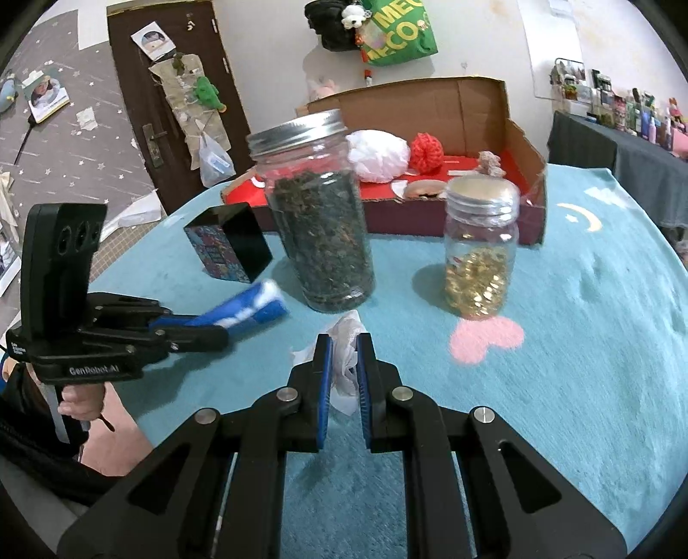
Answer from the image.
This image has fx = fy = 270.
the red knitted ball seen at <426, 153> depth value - 326 mm
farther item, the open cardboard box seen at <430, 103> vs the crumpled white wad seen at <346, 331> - the open cardboard box
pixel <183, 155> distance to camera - 1205 mm
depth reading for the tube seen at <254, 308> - 174 mm
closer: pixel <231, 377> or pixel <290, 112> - pixel <231, 377>
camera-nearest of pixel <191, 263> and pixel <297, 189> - pixel <297, 189>
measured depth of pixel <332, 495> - 91 mm
